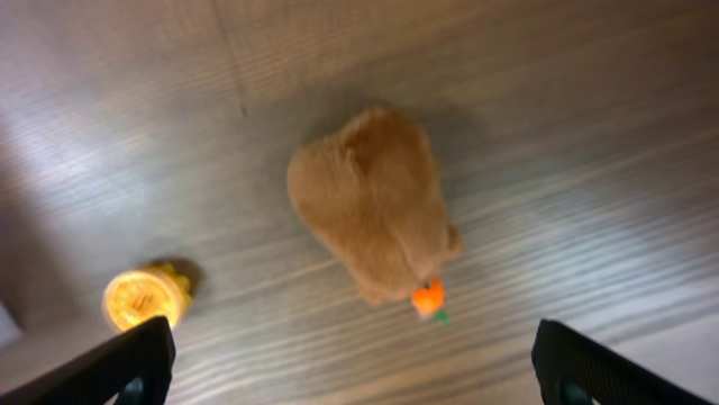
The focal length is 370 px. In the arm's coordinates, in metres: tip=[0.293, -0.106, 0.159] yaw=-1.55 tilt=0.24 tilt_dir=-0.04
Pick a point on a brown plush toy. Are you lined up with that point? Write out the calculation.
Brown plush toy: at (363, 178)
Going straight down, the gripper lands at: (354, 234)
Gap right in the image ~ 0.005 m
Gap up in the image ~ 0.029 m
Image right, in the arm's axes = (cos(yaw), sin(yaw)) = (cos(-1.55), sin(-1.55)) = (0.021, -1.000)
Image up, in the arm's axes = (-sin(yaw), cos(yaw)) = (1.000, 0.021)
Move = gap right * image right + gap up * image up = 0.005 * (0.021, -1.000) + 0.029 * (1.000, 0.021) = (0.029, -0.004) m
Goal = tip + move = (0.293, -0.106) + (0.029, -0.004) = (0.322, -0.110) m
Length of the move = sqrt(0.029**2 + (-0.004)**2) = 0.029 m
Lined up (within 0.02 m)? 0.029 >= 0.02, so no
